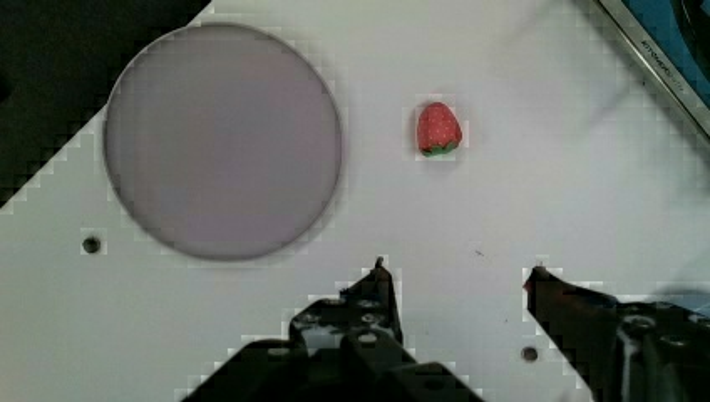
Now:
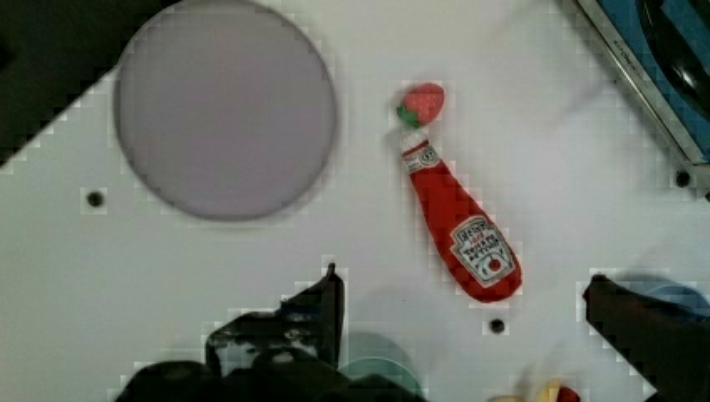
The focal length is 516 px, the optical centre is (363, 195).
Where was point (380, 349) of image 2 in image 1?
hidden
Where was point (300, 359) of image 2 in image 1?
on the gripper
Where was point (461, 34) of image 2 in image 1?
out of view
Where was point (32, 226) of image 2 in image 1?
out of view
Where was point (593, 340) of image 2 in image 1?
hidden
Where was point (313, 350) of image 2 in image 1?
on the gripper
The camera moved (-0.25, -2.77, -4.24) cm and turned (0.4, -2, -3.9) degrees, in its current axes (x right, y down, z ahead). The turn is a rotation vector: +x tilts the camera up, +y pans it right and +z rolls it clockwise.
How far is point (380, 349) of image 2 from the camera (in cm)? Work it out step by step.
In image 1: hidden, so can't triangulate
Depth: about 53.8 cm
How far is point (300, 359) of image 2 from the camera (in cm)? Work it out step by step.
In image 1: it moves with the camera, so can't triangulate
Depth: about 10.1 cm
